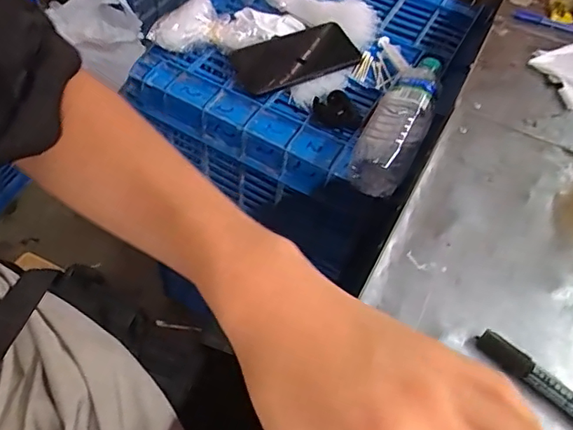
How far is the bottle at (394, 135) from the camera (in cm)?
59.6
